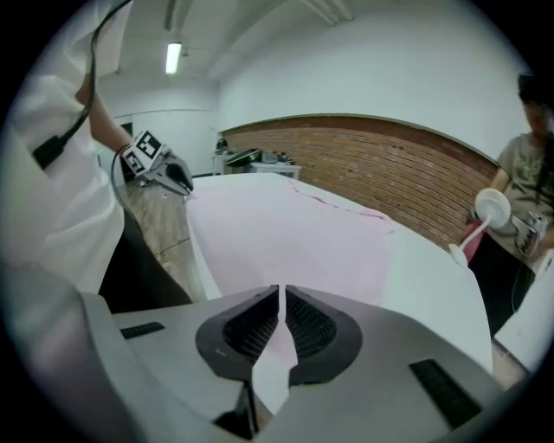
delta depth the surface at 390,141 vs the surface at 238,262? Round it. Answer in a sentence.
From the viewpoint, the surface at 390,141 is farther than the surface at 238,262 by approximately 70 centimeters.

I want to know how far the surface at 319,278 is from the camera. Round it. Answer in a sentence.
From where the picture was taken, the surface at 319,278 is about 18 centimeters away.

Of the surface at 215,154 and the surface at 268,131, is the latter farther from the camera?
No

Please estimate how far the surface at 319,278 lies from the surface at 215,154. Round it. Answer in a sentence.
The direct distance between the surface at 319,278 and the surface at 215,154 works out to 331 centimeters.

